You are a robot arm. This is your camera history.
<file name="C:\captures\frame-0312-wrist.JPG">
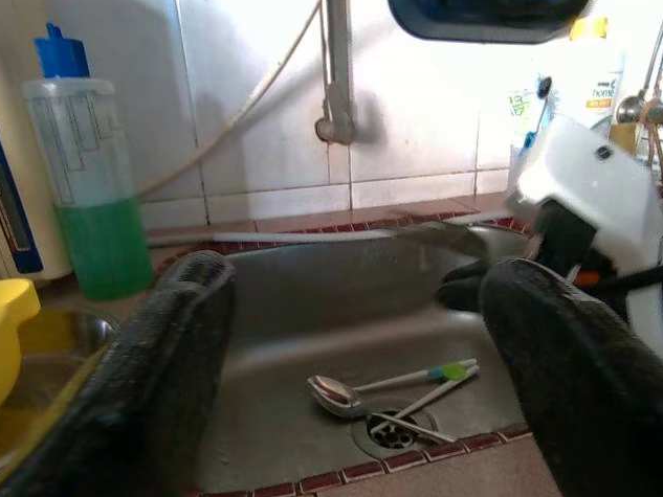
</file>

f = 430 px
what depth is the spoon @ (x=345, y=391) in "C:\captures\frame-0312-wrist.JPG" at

445mm or so.

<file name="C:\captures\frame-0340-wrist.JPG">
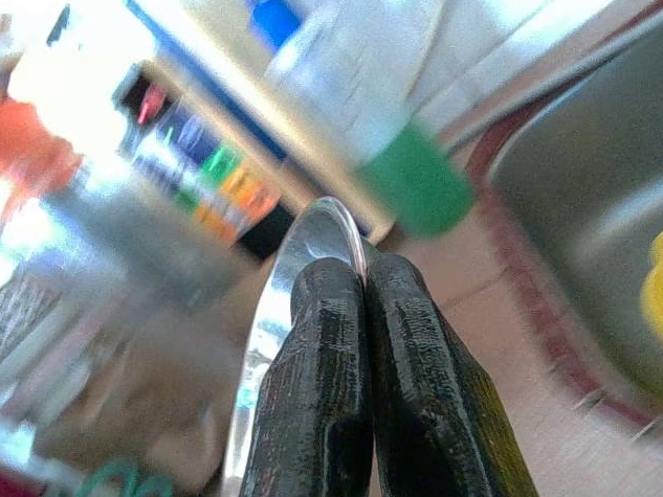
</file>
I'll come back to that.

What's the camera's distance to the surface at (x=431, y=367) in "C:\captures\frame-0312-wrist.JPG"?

493mm from the camera.

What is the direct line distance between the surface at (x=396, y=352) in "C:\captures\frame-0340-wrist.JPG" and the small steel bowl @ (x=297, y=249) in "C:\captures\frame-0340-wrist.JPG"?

I'd say 120mm.

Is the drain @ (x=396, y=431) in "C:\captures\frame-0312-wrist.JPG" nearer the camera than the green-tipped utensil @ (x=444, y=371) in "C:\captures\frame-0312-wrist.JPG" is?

Yep

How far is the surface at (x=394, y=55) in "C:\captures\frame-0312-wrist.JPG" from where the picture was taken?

536mm or so.

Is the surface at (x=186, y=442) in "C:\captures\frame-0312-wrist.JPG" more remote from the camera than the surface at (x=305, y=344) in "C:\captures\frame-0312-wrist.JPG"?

Nope

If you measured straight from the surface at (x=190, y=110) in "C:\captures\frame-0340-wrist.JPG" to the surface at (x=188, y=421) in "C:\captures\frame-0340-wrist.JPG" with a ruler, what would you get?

I'd say 213mm.

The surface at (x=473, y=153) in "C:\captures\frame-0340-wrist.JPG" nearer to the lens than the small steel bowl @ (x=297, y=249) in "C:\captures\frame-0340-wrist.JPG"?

Nope

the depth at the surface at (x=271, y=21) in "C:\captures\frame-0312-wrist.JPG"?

The camera is 482mm from the surface at (x=271, y=21) in "C:\captures\frame-0312-wrist.JPG".

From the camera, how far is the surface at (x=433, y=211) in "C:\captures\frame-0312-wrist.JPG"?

It's about 555mm away.

